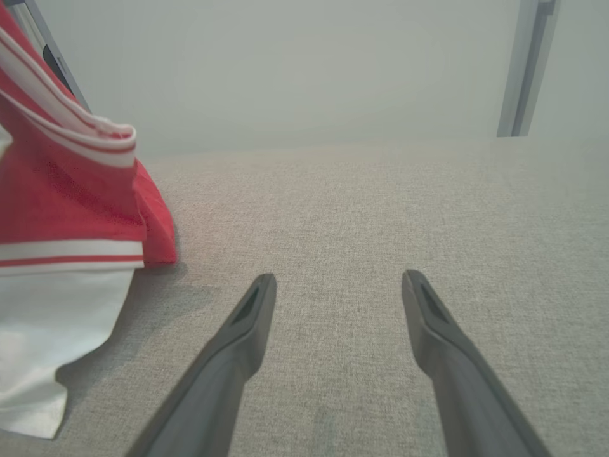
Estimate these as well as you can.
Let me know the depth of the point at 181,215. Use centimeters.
The point at 181,215 sits about 29.9 cm away.
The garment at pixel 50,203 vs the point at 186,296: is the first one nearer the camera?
yes
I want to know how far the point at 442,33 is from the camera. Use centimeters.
The camera is 56.7 cm from the point at 442,33.
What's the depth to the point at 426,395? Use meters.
Roughly 0.136 m.
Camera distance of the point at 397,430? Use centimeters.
It's about 12.7 cm away.
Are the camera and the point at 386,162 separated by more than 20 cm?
yes
